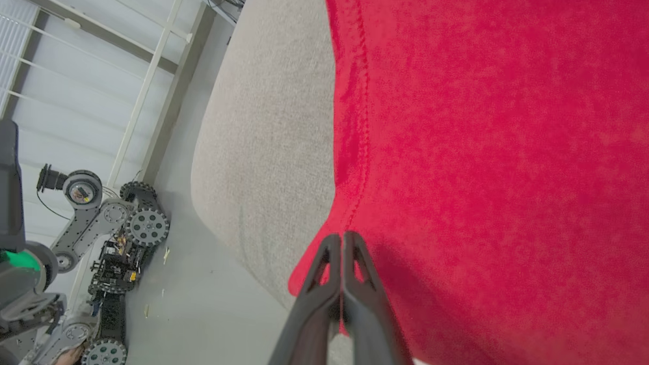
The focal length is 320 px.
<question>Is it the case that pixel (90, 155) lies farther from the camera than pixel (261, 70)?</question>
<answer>Yes</answer>
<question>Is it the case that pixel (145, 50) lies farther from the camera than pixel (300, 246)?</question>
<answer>Yes</answer>
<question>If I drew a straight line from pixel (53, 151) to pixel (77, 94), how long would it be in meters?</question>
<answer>0.44m</answer>
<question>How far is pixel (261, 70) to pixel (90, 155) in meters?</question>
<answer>2.55m</answer>
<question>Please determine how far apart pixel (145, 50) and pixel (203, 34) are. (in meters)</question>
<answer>0.39m</answer>
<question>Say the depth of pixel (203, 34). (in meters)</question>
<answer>2.20m</answer>
